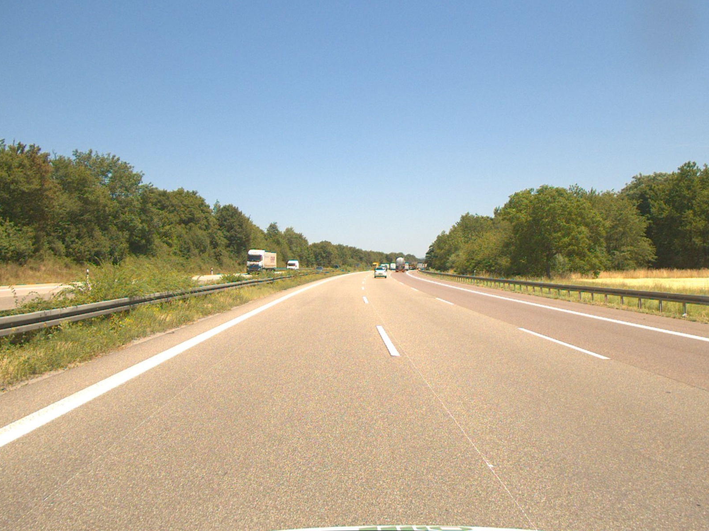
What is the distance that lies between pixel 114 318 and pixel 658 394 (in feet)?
40.4

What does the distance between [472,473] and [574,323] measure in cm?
1637

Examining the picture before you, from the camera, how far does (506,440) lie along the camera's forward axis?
6.49 m

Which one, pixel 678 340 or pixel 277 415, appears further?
pixel 678 340

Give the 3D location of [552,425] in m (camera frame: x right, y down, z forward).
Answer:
(2.01, 1.55, 7.21)

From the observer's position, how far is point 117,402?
8.12 m

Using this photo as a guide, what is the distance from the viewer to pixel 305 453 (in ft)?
19.6

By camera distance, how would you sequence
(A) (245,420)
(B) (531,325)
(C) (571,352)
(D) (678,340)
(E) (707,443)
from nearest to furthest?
(E) (707,443), (A) (245,420), (C) (571,352), (D) (678,340), (B) (531,325)

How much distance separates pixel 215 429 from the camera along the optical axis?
6832 millimetres

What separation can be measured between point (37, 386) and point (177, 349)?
13.8 ft

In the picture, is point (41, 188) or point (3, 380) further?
point (41, 188)

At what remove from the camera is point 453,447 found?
20.3 ft

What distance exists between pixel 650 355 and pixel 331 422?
8540 mm

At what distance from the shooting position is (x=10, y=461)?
572cm

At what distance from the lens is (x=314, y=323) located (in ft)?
65.3

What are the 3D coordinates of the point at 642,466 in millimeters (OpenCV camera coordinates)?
(2293, 1524, 5632)

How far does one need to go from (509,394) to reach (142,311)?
1096cm

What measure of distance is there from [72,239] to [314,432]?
71395 mm

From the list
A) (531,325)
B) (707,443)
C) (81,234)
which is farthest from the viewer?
(81,234)

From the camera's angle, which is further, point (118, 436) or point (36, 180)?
point (36, 180)

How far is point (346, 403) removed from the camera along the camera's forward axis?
8.18 metres

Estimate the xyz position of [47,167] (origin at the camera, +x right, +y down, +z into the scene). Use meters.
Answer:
(-27.07, -8.22, 64.08)

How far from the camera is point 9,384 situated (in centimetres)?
922
